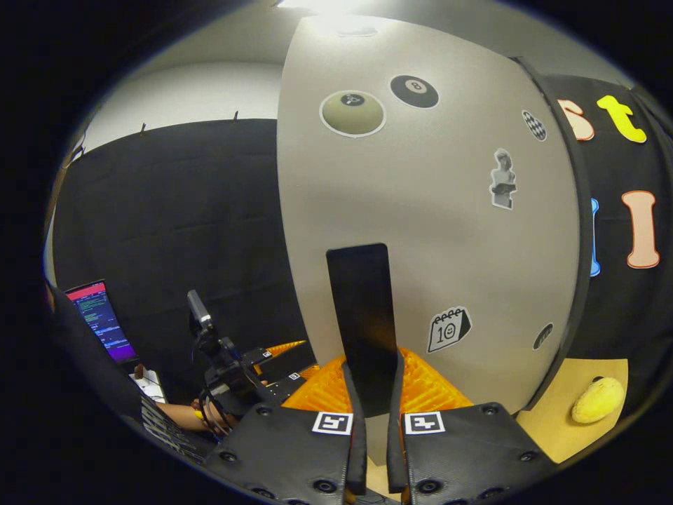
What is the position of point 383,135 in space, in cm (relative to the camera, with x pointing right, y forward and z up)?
(2.5, 11.6, 8.0)

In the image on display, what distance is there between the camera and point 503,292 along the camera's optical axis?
0.142 meters

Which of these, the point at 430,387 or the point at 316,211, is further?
the point at 316,211

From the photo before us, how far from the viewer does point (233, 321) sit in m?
0.750

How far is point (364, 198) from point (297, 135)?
58mm

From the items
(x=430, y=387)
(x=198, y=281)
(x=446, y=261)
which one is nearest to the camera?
(x=430, y=387)

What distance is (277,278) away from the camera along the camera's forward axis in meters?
0.806

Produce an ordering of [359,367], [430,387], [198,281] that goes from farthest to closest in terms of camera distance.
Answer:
[198,281] → [359,367] → [430,387]

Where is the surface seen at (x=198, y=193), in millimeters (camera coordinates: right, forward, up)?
(-492, 655, 231)

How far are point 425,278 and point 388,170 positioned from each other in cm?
7.9

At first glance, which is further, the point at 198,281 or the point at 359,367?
the point at 198,281

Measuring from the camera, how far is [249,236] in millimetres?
748

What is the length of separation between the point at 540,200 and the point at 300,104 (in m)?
0.215

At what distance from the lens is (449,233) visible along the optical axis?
130mm

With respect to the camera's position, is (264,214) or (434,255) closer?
(434,255)

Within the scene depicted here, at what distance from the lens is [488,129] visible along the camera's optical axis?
0.404ft

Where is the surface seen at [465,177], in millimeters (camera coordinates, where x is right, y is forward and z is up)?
(84, 126, 59)

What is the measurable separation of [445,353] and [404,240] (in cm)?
10.7

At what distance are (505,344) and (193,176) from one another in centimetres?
92.1

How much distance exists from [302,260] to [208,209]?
28.63 inches

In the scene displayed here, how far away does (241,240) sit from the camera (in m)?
0.738

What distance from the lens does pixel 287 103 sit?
11.0cm

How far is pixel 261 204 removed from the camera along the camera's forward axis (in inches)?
29.42
